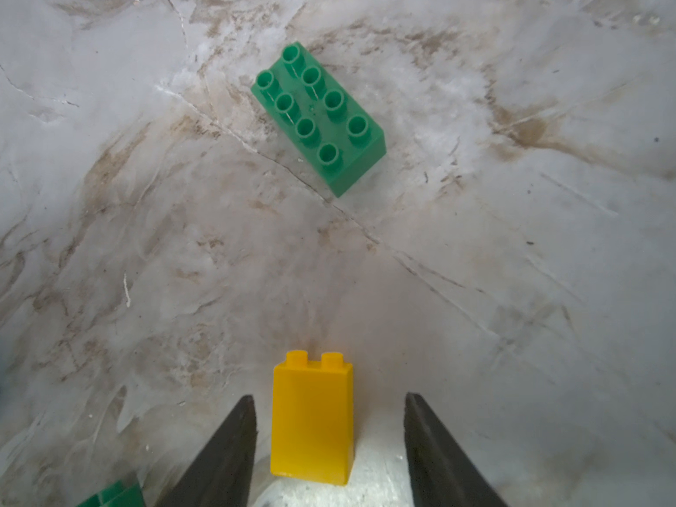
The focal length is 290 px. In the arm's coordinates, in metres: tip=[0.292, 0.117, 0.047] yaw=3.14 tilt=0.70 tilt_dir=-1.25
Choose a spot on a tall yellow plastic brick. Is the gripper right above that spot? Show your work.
Tall yellow plastic brick: at (313, 444)
Going straight down, the gripper lands at: (347, 393)
Error right in the picture ≈ -0.014 m
Error up in the picture ≈ -0.019 m
Picture right, in the arm's axes = (cos(yaw), sin(yaw)) = (cos(3.14), sin(3.14)) = (-1.000, 0.002)
Picture up, in the arm's axes = (-sin(yaw), cos(yaw)) = (-0.002, -1.000)
Move = error right × picture right + error up × picture up = -0.014 × (-1.000, 0.002) + (-0.019) × (-0.002, -1.000) = (0.014, 0.019) m
New position = tip + move = (0.292, 0.117) + (0.014, 0.019) = (0.306, 0.136) m
Distance to move = √(0.014² + 0.019²) = 0.024 m
Lined up (within 0.02 m)? 0.024 ≥ 0.02, so no
